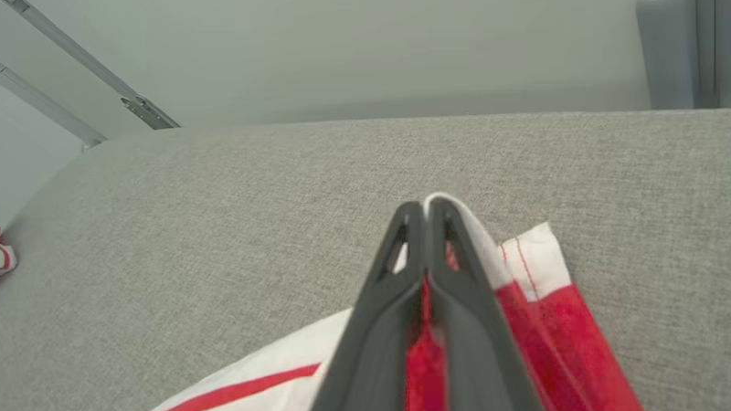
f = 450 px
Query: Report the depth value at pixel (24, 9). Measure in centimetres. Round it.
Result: 73 cm.
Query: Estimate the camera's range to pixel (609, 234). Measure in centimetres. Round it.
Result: 12 cm.
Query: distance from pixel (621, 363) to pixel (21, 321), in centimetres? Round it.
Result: 32 cm.
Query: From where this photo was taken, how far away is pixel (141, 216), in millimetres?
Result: 285 mm.
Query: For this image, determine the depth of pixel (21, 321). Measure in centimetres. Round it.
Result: 29 cm.
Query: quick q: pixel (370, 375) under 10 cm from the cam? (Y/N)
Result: Y.
